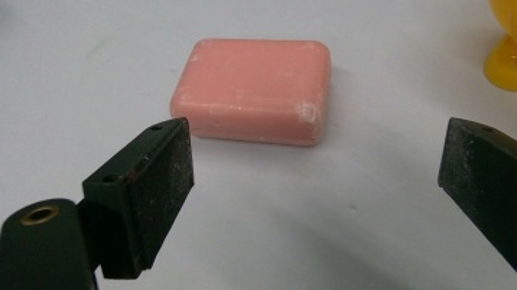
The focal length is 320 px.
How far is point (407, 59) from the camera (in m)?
0.185
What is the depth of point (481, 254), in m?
0.126
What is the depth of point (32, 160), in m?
0.179
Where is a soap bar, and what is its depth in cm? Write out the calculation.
Pixel: (253, 91)
Edges: (176, 89), (329, 93)
Size in the image = √((329 − 176)² + (93 − 89)²) = 153 px
True size ≈ 7.6 cm
Distance from the camera = focal length × true size ÷ size in the image = 320 × 7.6 ÷ 153 = 15.9 cm
